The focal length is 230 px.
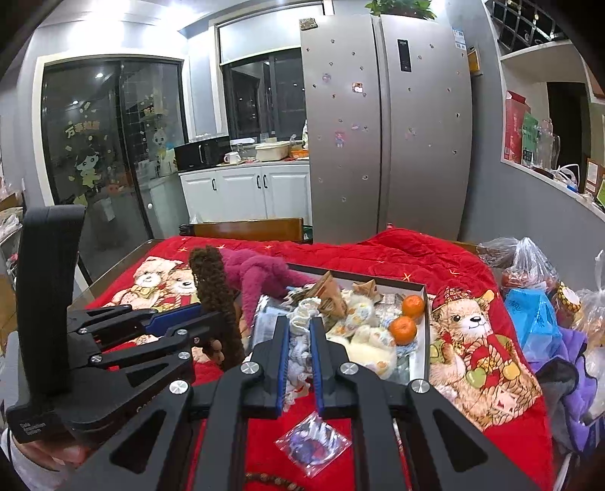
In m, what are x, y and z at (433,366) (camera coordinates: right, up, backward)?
(0.185, -0.145, -0.255)

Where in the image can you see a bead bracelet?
(272, 482)

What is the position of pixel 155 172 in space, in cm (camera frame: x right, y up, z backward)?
(-151.2, 94.5, -200.0)

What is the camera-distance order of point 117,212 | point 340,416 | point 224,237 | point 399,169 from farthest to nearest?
point 117,212 → point 399,169 → point 224,237 → point 340,416

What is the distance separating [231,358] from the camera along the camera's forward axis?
197mm

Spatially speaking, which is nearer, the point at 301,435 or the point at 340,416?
the point at 340,416

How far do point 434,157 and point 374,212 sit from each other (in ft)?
1.514

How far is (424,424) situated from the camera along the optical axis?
4.6 cm

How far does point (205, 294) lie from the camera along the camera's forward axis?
0.180m

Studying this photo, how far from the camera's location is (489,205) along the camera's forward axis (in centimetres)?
81.5

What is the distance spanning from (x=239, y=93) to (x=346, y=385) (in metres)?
2.539

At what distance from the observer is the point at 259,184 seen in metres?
1.750

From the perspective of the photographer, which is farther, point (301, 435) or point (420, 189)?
point (420, 189)

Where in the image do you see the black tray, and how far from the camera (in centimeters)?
(378, 278), 37.8 centimeters

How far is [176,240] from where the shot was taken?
0.650 metres

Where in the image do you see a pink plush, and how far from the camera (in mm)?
(261,276), 300 mm

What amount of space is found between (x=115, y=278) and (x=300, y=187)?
1.420 meters

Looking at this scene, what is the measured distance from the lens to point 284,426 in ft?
0.710

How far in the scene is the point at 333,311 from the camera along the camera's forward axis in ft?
0.892

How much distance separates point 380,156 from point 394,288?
3.049 ft

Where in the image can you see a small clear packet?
(312,446)
